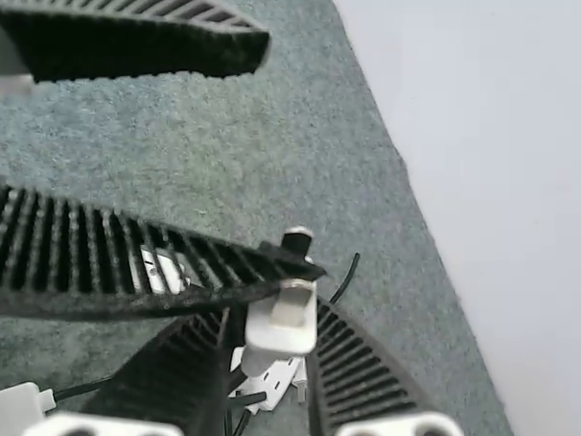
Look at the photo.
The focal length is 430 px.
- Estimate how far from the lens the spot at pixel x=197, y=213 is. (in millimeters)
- Around 405 millimeters.
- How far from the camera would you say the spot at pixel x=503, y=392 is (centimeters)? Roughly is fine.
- 47 centimeters, roughly.
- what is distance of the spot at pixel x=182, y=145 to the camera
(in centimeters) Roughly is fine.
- It's 43 centimeters away.
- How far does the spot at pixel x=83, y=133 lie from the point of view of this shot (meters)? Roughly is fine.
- Roughly 0.39 meters.
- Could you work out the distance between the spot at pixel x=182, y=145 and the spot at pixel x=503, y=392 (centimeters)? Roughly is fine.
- ~43 centimeters
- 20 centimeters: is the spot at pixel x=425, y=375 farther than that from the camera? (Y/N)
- Y
